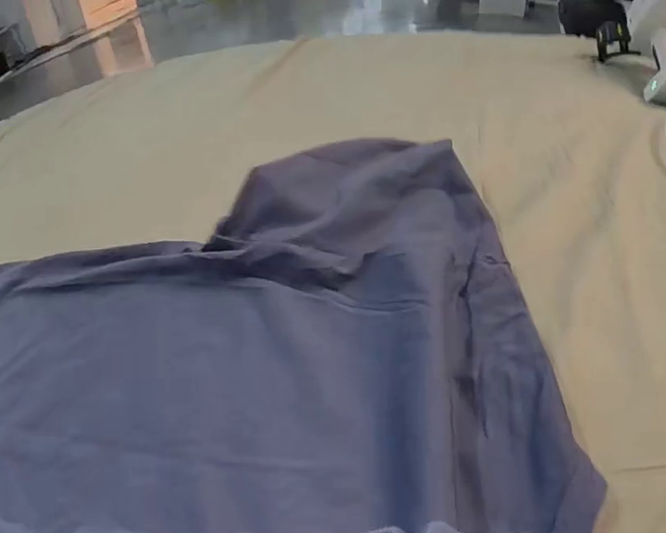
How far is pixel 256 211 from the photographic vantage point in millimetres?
314

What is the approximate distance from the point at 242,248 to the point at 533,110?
0.349 metres

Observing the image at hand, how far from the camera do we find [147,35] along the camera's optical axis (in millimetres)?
4185

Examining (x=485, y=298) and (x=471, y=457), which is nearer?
(x=471, y=457)

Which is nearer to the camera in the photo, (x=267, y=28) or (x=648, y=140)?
(x=648, y=140)

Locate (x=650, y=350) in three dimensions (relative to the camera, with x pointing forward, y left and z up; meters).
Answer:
(0.215, -0.183, -0.041)

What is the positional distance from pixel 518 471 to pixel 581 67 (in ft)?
2.037

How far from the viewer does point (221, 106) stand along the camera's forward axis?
576 millimetres

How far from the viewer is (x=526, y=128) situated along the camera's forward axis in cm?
42.3

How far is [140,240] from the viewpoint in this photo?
37.7 cm

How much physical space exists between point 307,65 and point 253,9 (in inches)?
155.16

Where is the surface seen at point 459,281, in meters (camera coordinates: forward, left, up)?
(0.266, -0.075, -0.008)

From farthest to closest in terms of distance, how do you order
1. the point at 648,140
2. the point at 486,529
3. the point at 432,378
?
the point at 648,140 → the point at 432,378 → the point at 486,529

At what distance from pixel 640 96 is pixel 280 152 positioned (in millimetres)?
461

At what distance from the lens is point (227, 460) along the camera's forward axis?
21.4 centimetres

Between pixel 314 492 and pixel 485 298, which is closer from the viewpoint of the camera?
pixel 314 492

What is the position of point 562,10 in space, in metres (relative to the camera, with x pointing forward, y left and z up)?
(2.019, -1.098, 1.450)

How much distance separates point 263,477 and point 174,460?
0.054 m

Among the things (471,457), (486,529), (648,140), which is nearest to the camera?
(486,529)

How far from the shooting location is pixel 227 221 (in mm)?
318

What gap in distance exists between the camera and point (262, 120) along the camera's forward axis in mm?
510

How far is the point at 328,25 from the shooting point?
118.34 inches

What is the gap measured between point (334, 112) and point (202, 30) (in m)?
3.908
